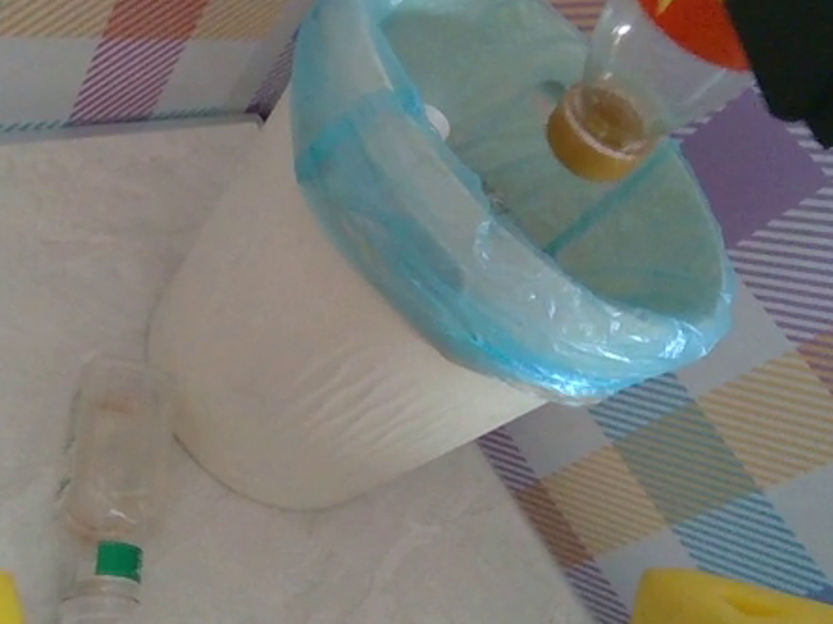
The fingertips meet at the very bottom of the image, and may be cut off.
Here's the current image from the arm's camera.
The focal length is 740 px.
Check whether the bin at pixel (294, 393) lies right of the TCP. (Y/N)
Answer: N
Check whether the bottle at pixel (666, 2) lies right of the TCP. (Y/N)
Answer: Y
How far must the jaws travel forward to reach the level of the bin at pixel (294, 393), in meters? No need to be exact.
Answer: 0.29
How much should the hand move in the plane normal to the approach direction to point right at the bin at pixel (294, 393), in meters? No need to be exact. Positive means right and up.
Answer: -0.01, -0.14
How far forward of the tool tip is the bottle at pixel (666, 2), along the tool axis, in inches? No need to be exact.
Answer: 7
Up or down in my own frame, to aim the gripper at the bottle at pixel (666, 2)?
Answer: up
